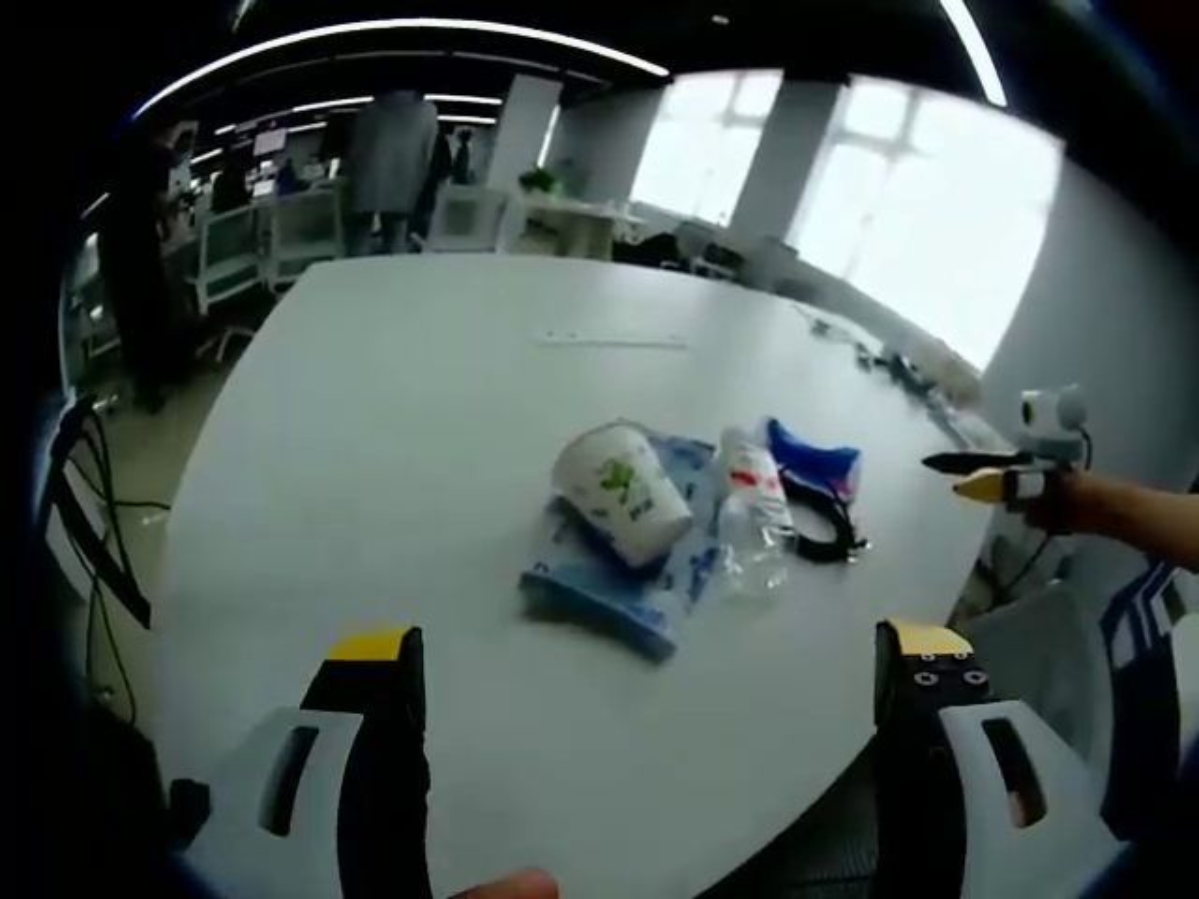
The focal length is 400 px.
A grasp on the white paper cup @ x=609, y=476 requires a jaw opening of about 5.9 centimeters.
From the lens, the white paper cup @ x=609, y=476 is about 24.7 centimeters away.
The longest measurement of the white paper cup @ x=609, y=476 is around 9.2 centimeters.
